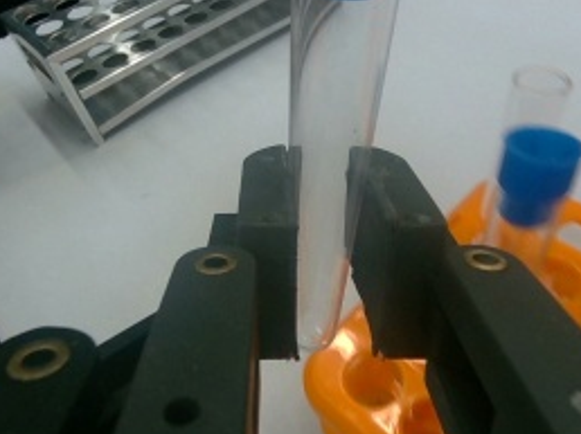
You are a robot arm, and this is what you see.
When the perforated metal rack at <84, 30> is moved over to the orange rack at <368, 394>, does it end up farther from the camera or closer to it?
closer

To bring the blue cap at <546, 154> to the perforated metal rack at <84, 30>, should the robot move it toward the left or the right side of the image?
left

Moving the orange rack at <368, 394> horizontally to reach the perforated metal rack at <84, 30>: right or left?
left

